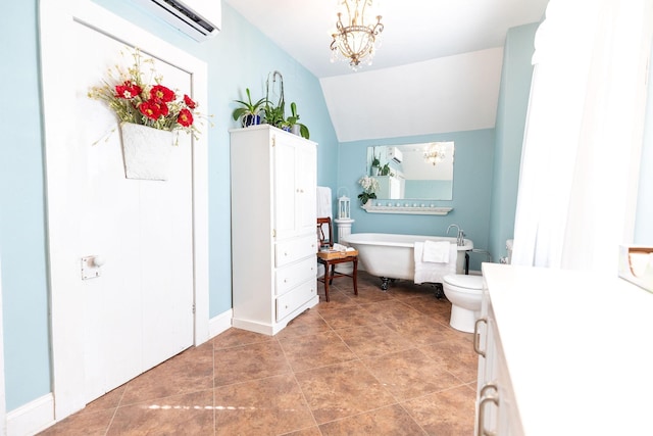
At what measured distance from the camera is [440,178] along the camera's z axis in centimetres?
447

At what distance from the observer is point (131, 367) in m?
1.93

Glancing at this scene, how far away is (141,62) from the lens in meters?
1.93

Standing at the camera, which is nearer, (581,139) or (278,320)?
(581,139)

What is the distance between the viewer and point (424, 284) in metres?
3.99

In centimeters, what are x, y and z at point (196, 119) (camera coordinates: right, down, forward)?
(-98, -74, 233)

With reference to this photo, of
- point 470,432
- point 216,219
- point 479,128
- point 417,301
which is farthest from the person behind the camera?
point 479,128

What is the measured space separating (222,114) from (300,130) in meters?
0.80

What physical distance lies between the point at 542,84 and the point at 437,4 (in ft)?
4.04

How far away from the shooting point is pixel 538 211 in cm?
185

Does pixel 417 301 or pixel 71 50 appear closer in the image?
pixel 71 50

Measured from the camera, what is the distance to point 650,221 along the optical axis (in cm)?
111

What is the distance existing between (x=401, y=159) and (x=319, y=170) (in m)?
1.29

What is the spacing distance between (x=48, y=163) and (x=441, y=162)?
4239mm

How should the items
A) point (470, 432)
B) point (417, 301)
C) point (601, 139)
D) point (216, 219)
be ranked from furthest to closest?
1. point (417, 301)
2. point (216, 219)
3. point (470, 432)
4. point (601, 139)

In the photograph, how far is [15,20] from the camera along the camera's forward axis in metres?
1.40

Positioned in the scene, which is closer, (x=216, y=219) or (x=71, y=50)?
(x=71, y=50)

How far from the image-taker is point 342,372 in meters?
2.02

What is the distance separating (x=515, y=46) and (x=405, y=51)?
105 cm

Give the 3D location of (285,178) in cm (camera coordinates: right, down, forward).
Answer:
(-36, -35, 270)

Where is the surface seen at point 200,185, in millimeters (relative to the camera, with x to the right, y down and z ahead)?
(-957, -248, 2357)

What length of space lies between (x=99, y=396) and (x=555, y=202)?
279cm

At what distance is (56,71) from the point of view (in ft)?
4.97
